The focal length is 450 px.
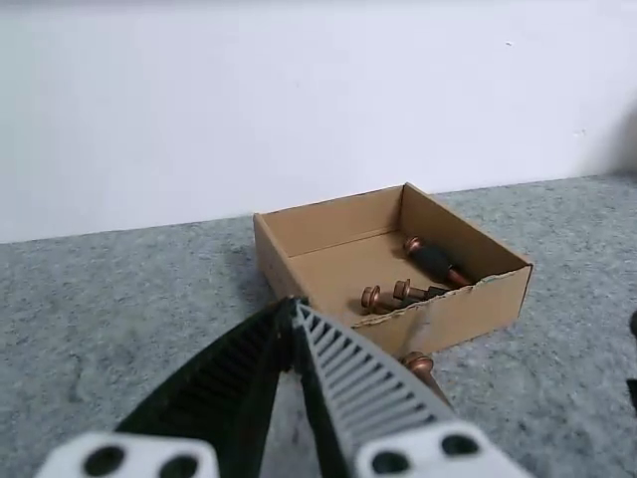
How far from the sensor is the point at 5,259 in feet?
1.37

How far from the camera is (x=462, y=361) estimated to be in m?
0.29

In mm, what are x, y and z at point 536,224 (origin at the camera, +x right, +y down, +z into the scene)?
(216, -15, 446)

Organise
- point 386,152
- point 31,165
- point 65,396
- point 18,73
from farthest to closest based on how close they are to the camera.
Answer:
point 386,152
point 31,165
point 18,73
point 65,396

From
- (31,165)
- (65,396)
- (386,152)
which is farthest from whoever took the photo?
(386,152)

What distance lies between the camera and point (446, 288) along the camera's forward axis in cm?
35.6

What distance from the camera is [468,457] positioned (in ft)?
0.23

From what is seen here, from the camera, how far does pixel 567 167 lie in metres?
0.55

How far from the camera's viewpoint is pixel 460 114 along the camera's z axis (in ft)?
1.58

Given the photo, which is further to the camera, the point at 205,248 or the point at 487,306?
the point at 205,248

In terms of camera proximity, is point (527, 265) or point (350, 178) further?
point (350, 178)

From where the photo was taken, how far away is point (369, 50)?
0.43m

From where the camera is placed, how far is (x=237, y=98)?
425mm

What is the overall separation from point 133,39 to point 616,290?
44.5cm

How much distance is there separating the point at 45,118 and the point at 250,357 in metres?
0.40

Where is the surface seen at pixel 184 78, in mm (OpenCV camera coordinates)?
(-121, -146, 407)

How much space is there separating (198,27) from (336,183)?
0.659 ft

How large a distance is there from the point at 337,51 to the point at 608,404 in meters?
0.35

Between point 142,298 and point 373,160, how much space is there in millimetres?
271

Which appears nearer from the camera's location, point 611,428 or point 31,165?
point 611,428

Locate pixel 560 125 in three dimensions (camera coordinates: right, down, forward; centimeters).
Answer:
(27.7, -12.9, 51.5)

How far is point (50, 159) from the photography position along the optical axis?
417mm

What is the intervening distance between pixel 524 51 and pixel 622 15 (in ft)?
0.39
